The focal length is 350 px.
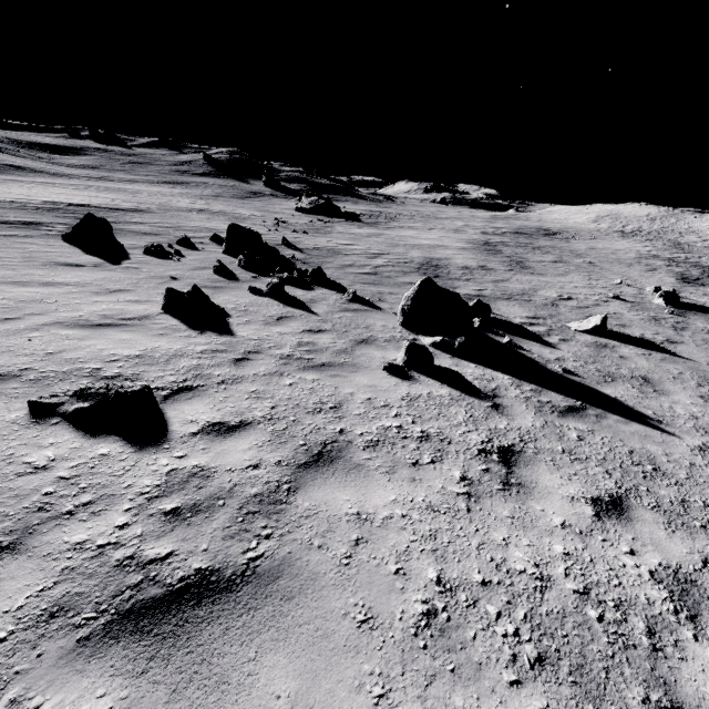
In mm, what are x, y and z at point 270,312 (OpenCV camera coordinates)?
(-2037, -1012, 8633)

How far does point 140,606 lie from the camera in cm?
206

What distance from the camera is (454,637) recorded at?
2172 millimetres

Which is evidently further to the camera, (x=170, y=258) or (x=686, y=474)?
(x=170, y=258)

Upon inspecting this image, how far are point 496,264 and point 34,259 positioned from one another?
2224cm

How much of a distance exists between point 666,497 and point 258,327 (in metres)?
6.92

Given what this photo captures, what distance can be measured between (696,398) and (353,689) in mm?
8708

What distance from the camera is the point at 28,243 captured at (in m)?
12.5

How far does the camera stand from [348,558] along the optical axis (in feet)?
8.45

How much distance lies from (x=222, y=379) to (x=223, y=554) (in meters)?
2.94

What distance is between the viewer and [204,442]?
362 cm

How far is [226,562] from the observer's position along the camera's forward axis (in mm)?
2406

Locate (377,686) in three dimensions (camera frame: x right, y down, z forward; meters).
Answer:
(0.12, 1.76, 1.88)

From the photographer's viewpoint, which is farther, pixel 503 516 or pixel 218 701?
pixel 503 516

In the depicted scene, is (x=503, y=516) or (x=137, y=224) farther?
(x=137, y=224)

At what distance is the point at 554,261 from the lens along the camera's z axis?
26000 mm

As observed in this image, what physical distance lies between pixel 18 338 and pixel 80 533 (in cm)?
457

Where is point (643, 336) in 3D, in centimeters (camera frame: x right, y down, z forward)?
(903, -57, 1109)

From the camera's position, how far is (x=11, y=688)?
5.41ft

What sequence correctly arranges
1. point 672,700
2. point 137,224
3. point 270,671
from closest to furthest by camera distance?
point 270,671
point 672,700
point 137,224

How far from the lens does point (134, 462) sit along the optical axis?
3.19 metres

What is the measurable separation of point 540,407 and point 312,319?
5212 millimetres

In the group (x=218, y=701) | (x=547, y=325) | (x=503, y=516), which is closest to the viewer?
(x=218, y=701)
